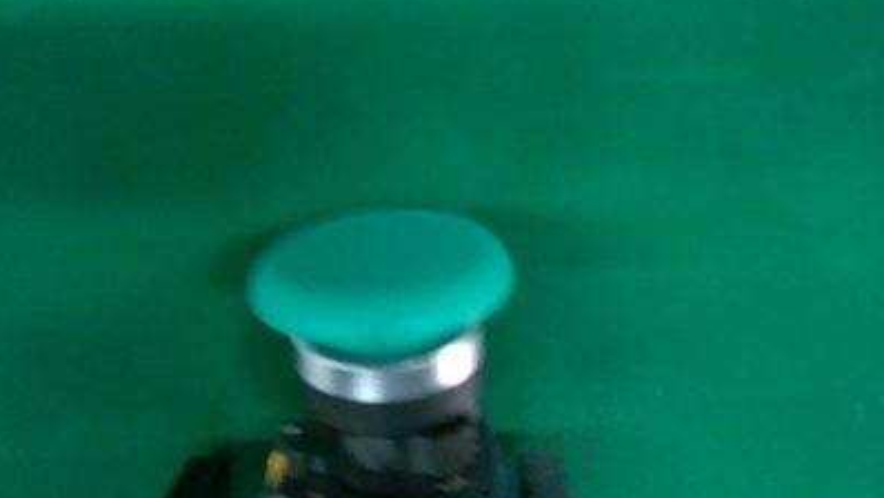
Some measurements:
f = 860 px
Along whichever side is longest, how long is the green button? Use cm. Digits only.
4.0
